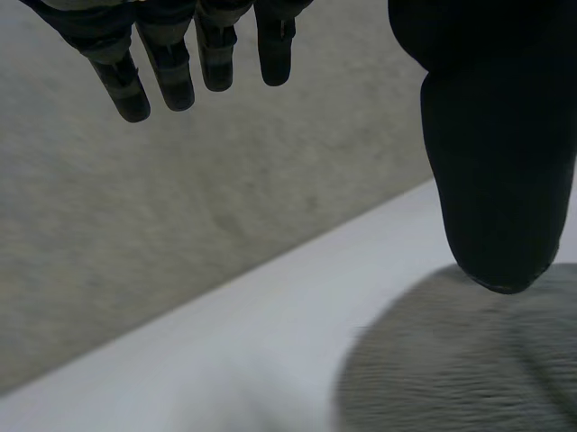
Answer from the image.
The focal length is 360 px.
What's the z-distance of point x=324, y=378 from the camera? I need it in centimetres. 32.9
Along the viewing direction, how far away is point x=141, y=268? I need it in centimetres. 59.6
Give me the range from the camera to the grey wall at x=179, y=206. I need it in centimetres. 61.7
